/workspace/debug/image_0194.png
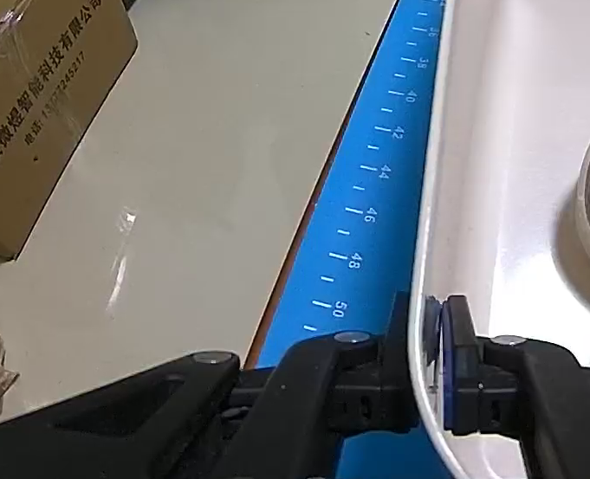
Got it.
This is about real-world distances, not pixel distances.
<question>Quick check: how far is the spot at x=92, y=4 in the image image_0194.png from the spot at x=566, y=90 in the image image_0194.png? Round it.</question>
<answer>I get 29 in.</answer>
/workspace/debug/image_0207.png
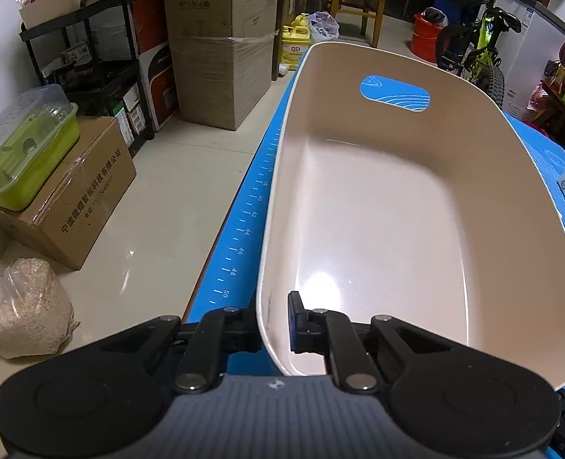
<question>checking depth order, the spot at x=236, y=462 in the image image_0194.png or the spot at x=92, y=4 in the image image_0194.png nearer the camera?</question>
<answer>The spot at x=236, y=462 in the image image_0194.png, I think.</answer>
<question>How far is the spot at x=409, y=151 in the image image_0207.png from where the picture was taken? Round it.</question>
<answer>Depth: 13 in.</answer>
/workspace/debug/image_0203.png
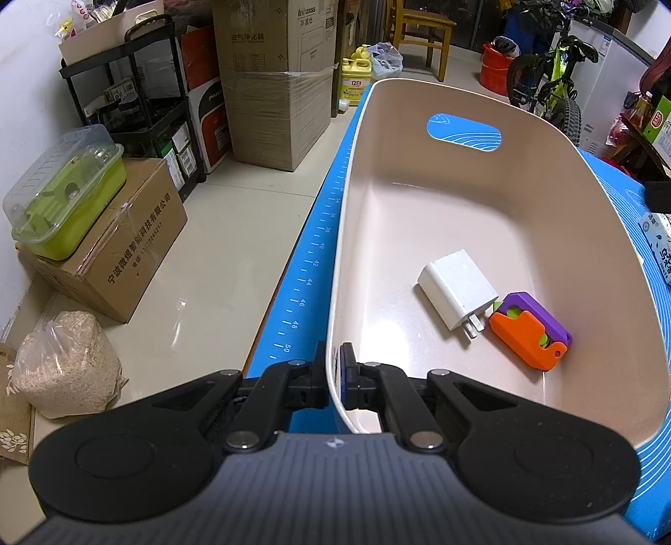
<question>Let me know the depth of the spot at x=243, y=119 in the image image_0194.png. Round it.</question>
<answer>That's 34 in.</answer>
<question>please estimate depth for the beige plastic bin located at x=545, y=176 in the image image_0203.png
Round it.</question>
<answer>It's 10 in away.</answer>
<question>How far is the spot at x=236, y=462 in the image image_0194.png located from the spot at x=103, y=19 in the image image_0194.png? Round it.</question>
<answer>They're about 35 in apart.</answer>
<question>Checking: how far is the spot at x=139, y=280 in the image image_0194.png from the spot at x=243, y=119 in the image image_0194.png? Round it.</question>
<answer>Straight line: 10 in.</answer>
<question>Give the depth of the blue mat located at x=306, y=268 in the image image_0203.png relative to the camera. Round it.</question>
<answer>It's about 10 in away.</answer>
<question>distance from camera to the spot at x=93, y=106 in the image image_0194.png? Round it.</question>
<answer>Its depth is about 35 in.</answer>
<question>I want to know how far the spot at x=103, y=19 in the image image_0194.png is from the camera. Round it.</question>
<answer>Around 34 in.</answer>
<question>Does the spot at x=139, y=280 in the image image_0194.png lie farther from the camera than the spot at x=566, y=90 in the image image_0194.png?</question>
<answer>yes</answer>
